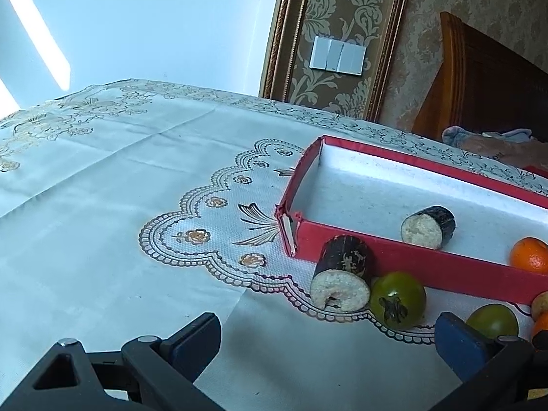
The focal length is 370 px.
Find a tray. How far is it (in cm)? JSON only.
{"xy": [347, 187], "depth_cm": 35.9}
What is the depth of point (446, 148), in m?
0.626
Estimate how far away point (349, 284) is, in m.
0.198
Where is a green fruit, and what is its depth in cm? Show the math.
Location: (399, 300)
Edges: (369, 300), (426, 300)
Apparent size = 426 − 369 = 57 px
Real size ≈ 3.2 cm
Distance from the camera = focal length × real size ÷ apparent size = 370 × 3.2 ÷ 57 = 20.8 cm
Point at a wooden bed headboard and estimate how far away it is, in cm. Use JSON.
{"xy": [486, 87], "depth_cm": 125.7}
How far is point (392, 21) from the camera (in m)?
0.956
